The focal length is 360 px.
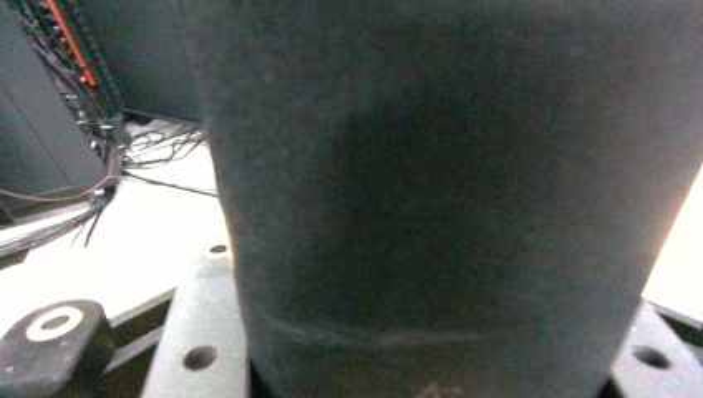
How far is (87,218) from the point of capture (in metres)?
1.18

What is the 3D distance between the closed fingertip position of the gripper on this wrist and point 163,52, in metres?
1.63

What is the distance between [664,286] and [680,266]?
0.102 ft

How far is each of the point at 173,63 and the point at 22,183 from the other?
0.67 metres

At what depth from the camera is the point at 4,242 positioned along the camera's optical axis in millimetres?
1025

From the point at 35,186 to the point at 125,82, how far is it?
0.66m

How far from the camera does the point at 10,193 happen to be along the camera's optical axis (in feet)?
3.57

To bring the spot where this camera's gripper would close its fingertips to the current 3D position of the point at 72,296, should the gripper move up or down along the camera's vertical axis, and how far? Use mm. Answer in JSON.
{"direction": "down", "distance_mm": 76}

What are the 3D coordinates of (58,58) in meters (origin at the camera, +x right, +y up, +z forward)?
(-1.092, 0.524, 1.332)

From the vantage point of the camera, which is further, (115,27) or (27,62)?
(115,27)

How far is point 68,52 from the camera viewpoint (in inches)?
56.09

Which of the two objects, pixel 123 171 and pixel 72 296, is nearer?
pixel 72 296

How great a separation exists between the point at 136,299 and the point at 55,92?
119.1cm

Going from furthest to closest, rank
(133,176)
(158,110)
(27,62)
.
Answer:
(158,110) > (133,176) > (27,62)

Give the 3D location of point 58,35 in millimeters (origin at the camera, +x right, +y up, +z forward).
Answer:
(-1156, 647, 1411)

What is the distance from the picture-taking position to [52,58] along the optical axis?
1209 mm

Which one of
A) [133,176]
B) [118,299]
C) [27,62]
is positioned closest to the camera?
[118,299]

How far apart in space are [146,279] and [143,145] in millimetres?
1559

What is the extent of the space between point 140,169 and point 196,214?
44.3cm

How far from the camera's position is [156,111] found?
1.65 m

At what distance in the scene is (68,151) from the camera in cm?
118.9

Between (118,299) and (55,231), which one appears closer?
(118,299)

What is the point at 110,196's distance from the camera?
130.0 cm

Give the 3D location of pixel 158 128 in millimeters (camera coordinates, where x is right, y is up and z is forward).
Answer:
(-938, 344, 1739)

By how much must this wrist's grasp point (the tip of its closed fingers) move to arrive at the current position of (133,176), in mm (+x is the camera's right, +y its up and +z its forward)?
(-868, 92, 1297)

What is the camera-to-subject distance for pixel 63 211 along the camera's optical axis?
3.965ft
